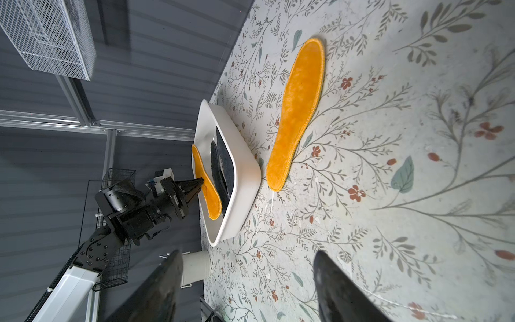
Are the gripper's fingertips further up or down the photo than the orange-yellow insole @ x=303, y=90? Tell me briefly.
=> The gripper's fingertips are further down in the photo.
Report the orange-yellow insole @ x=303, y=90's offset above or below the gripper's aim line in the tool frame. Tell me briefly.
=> Jog 5.1 centimeters up.
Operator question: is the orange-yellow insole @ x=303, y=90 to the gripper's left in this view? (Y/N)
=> N
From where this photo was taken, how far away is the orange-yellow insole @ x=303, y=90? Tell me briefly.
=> Roughly 28.0 centimeters.
